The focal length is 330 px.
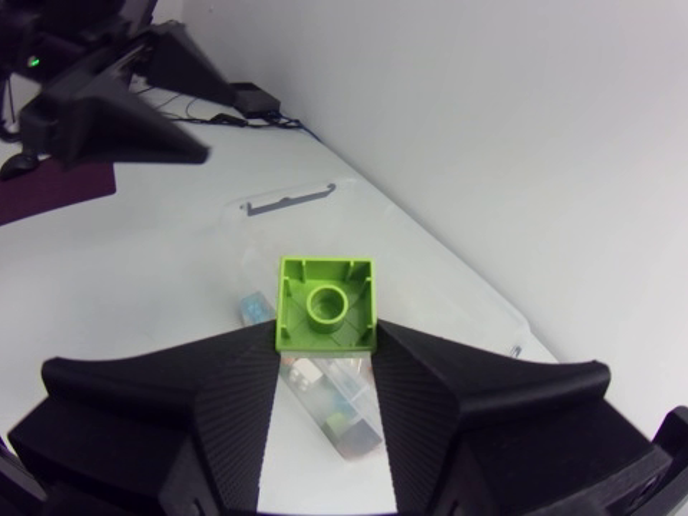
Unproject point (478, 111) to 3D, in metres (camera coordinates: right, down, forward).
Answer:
(0.252, -0.268, 0.525)

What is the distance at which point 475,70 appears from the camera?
1.633 feet

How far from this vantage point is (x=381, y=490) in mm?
291

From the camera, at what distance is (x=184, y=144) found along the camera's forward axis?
146 mm

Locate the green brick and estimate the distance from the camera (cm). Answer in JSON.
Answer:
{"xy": [326, 300], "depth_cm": 10.7}

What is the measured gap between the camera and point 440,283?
1.118ft

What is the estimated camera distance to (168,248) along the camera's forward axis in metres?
0.461

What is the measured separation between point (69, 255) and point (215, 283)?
260 mm

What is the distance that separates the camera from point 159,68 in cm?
18.0

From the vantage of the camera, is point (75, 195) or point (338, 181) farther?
point (75, 195)

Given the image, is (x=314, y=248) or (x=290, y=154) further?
(x=290, y=154)

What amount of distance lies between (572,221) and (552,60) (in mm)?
270

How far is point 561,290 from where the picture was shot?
0.490 meters

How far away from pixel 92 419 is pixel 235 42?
1.569 meters

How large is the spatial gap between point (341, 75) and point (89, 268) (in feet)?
2.412

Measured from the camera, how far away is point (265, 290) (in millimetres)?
246

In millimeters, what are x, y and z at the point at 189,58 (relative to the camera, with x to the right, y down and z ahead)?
(-107, -139, 178)
